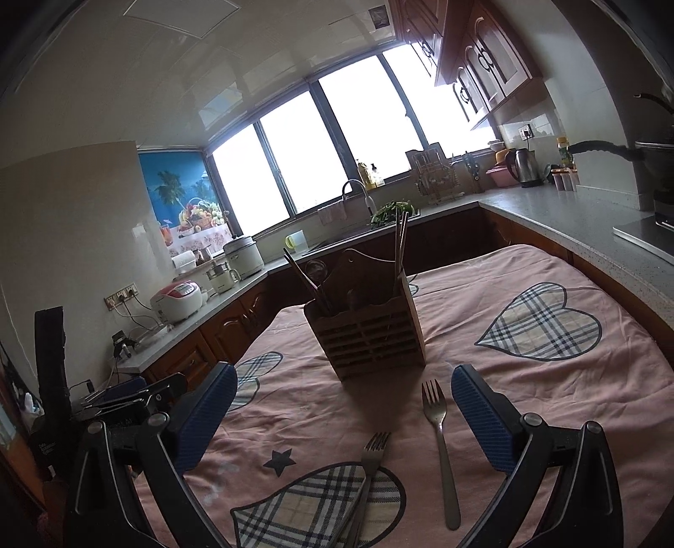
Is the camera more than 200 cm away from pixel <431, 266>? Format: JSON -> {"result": false}
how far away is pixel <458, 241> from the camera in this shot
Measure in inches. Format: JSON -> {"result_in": 52.4}
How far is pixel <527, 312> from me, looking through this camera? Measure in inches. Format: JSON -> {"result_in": 13.2}
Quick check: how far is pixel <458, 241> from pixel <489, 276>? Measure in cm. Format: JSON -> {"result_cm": 91.0}
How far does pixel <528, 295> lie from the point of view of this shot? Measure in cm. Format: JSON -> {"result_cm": 37.4}
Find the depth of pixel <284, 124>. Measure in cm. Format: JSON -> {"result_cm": 204.6}
